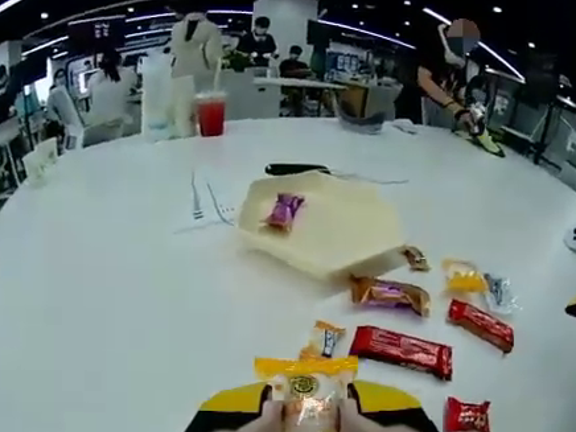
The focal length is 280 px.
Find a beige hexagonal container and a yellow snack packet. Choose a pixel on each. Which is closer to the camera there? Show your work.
Beige hexagonal container: at (345, 227), depth ≈ 36.1 cm
Yellow snack packet: at (311, 387), depth ≈ 11.9 cm
Compare the depths: 11.9 < 36.1
Answer: yellow snack packet
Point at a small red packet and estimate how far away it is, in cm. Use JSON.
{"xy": [463, 416], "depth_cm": 16.7}
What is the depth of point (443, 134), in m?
1.17
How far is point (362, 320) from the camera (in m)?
0.25
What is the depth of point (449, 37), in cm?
104.5
